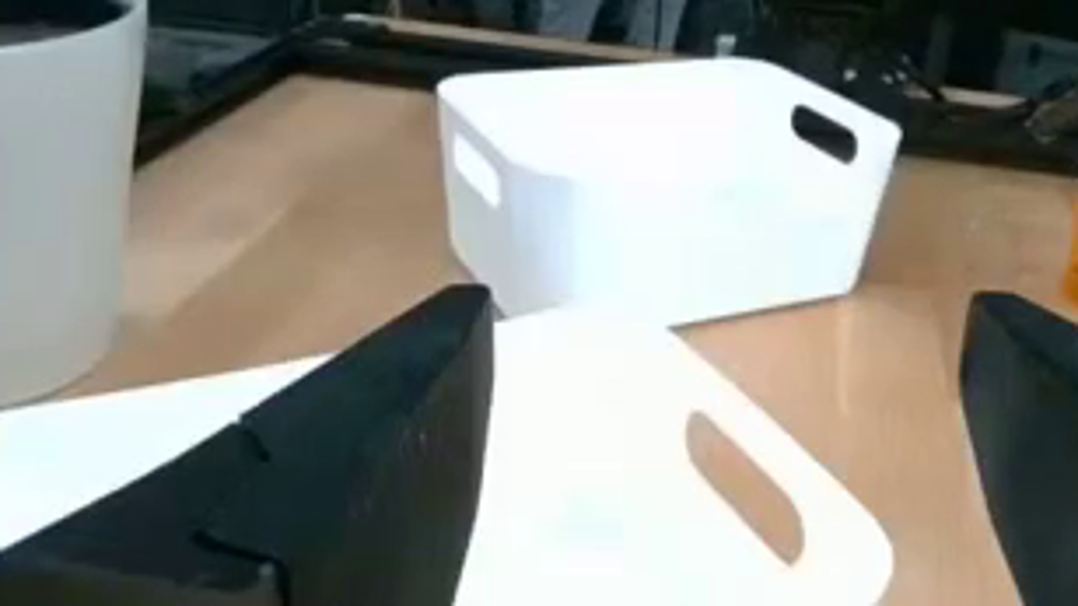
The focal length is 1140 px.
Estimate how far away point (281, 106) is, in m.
0.746
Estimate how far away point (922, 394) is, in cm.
47.3
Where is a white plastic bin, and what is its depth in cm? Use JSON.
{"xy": [649, 204], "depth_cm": 45.8}
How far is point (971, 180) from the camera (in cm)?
72.4
